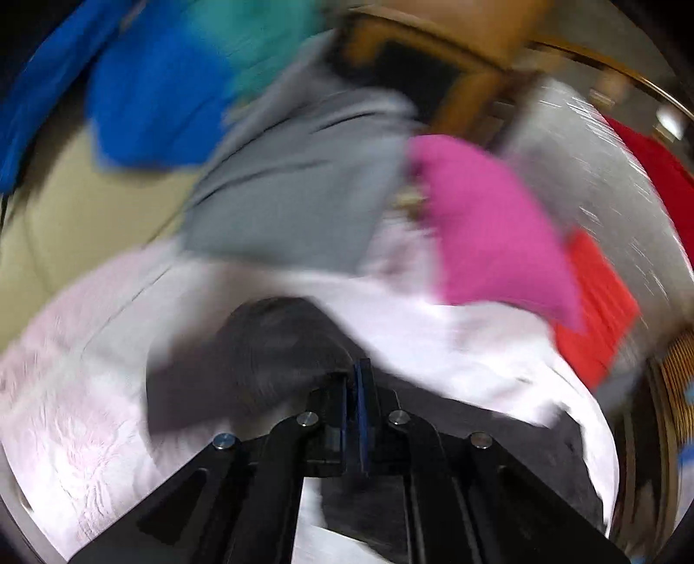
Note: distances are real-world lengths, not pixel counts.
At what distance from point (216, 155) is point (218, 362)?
0.780 feet

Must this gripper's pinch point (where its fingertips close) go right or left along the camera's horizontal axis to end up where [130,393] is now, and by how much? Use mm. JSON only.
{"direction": "left", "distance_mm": 183}

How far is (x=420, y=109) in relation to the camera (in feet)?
1.73

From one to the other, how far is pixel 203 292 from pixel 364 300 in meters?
0.20

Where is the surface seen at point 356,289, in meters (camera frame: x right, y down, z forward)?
(0.013, -0.012, 0.348)

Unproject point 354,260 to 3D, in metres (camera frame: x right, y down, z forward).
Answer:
(0.010, -0.051, 0.358)

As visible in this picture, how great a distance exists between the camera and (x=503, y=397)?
1.086 feet

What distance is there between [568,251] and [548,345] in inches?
15.15

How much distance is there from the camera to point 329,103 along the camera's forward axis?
351mm

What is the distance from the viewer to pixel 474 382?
0.32 m

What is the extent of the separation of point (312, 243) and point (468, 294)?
7.84 inches

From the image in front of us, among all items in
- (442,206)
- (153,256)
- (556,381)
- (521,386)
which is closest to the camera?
(153,256)

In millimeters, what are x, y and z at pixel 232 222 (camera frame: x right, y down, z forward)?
(-135, -89, 284)

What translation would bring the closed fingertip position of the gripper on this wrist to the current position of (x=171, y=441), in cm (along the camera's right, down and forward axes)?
(-12.8, 6.9, 1.1)

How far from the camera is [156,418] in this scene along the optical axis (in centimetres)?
15.3

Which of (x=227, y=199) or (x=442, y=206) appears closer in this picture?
(x=227, y=199)

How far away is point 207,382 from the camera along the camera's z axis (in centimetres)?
17.5

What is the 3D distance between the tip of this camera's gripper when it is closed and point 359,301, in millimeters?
208

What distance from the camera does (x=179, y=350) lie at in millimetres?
200

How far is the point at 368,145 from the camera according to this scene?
1.164ft

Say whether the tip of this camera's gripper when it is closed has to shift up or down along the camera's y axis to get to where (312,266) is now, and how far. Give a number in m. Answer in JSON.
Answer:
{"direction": "up", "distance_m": 0.076}

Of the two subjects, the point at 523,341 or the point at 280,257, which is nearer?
the point at 280,257

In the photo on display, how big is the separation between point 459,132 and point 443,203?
1.220 ft

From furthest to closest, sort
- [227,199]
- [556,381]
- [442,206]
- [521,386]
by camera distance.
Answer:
[556,381]
[521,386]
[442,206]
[227,199]

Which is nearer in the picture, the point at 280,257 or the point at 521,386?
the point at 280,257

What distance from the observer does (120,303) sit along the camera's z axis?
195mm

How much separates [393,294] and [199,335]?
26.1 cm
